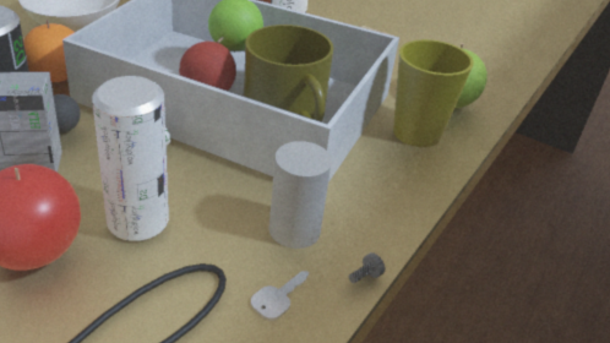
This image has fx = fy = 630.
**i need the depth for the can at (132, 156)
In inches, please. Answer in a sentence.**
The z-distance from the camera to the can at (132, 156) is 18.0 inches.

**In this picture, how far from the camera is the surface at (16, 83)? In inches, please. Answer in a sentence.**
Relative to the camera, the surface at (16, 83) sits at a depth of 20.3 inches.

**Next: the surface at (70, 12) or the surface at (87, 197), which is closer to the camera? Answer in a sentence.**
Of the surface at (70, 12) and the surface at (87, 197), the one in front from the camera's view is the surface at (87, 197).

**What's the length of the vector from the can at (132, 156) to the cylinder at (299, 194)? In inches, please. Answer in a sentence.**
Measured point to point, the can at (132, 156) and the cylinder at (299, 194) are 5.2 inches apart.

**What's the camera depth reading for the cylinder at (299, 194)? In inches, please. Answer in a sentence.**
Looking through the camera, the cylinder at (299, 194) is about 19.5 inches away.

